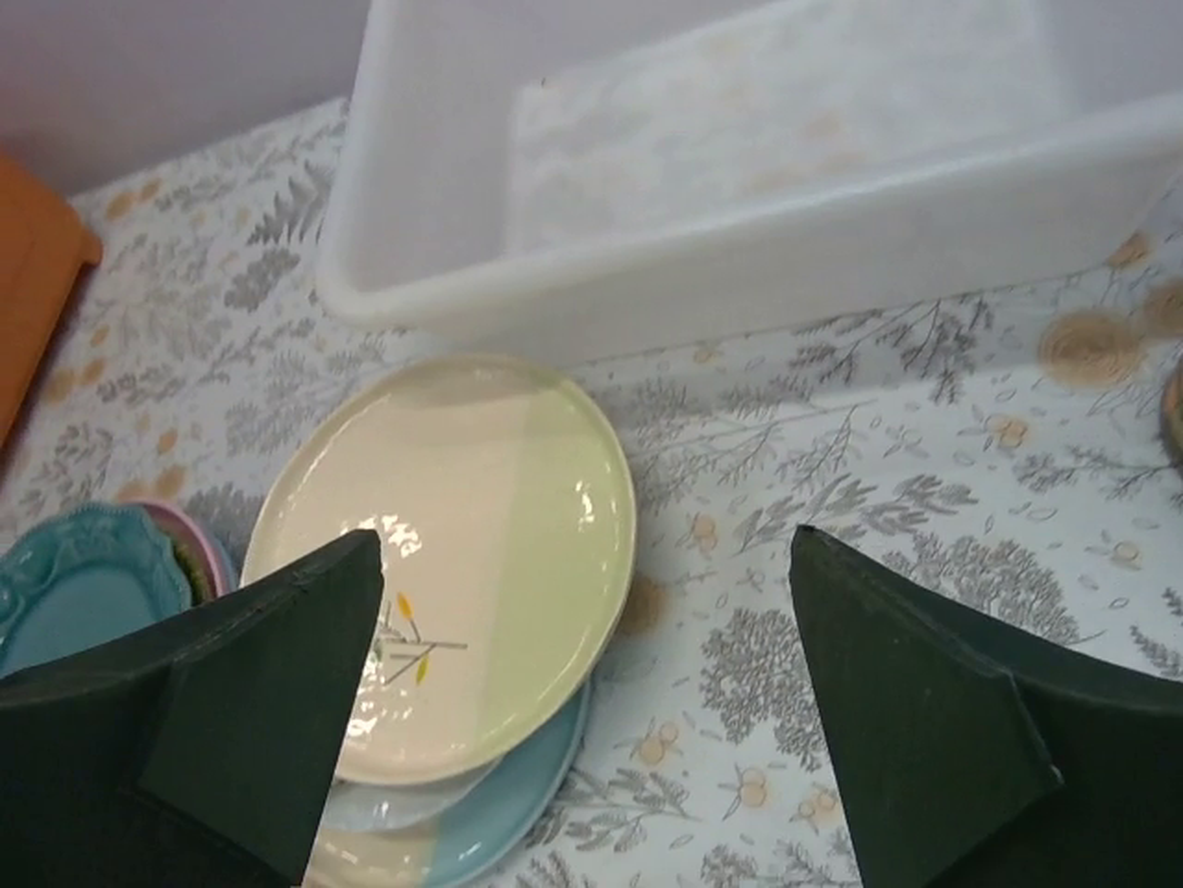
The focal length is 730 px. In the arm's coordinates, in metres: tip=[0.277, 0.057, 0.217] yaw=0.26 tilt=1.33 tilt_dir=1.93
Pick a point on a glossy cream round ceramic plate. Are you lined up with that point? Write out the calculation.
Glossy cream round ceramic plate: at (487, 470)
Where the gripper would land if lowered vertically: (766, 676)
Offset right in the image ≈ -0.116 m
Offset up in the image ≈ 0.096 m
Image right, in the arm's axes = (cos(yaw), sin(yaw)) = (cos(0.26), sin(0.26)) = (0.966, 0.257)
Image up, in the arm's axes = (-sin(yaw), cos(yaw)) = (-0.257, 0.966)
Move = offset right · image right + offset up · image up = -0.116 · (0.966, 0.257) + 0.096 · (-0.257, 0.966) = (-0.137, 0.063) m
New position = tip + move = (0.277, 0.057) + (-0.137, 0.063) = (0.140, 0.120) m
Distance to move = √((-0.137)² + 0.063²) = 0.151 m
Lined up (within 0.02 m)? 0.151 ≥ 0.02, so no
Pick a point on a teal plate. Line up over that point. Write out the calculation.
Teal plate: at (93, 574)
Where the gripper would land if lowered vertically: (766, 676)
Offset right in the image ≈ -0.386 m
Offset up in the image ≈ 0.070 m
Image right, in the arm's axes = (cos(yaw), sin(yaw)) = (cos(0.26), sin(0.26)) = (0.966, 0.257)
Image up, in the arm's axes = (-sin(yaw), cos(yaw)) = (-0.257, 0.966)
Move = offset right · image right + offset up · image up = -0.386 · (0.966, 0.257) + 0.070 · (-0.257, 0.966) = (-0.391, -0.032) m
New position = tip + move = (0.277, 0.057) + (-0.391, -0.032) = (-0.114, 0.025) m
Distance to move = √((-0.391)² + (-0.032)²) = 0.392 m
Lined up before the move (within 0.02 m)? 0.392 ≥ 0.02, so no
